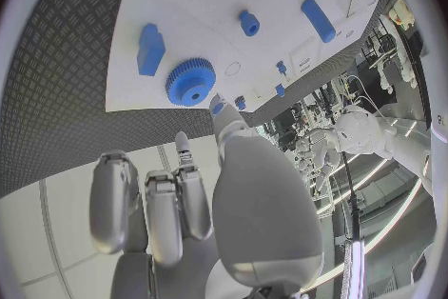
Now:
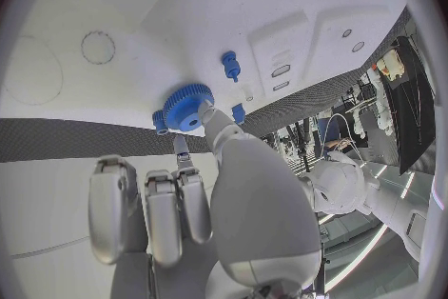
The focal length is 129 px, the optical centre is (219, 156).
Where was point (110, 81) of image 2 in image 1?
[227, 82]
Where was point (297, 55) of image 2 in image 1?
[312, 53]
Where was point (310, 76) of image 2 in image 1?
[322, 57]
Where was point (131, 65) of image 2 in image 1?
[240, 74]
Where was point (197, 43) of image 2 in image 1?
[268, 61]
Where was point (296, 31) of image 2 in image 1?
[310, 45]
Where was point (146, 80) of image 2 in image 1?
[242, 80]
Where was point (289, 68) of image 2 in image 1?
[308, 59]
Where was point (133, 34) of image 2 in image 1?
[247, 62]
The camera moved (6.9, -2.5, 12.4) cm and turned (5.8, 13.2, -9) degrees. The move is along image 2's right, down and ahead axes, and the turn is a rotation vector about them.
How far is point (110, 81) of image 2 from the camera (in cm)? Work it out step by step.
In image 1: (227, 82)
Lens distortion: too large to triangulate
Depth ≈ 7.6 cm
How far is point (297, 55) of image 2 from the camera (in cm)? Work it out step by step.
In image 1: (312, 53)
Lens distortion: too large to triangulate
Depth ≈ 10.8 cm
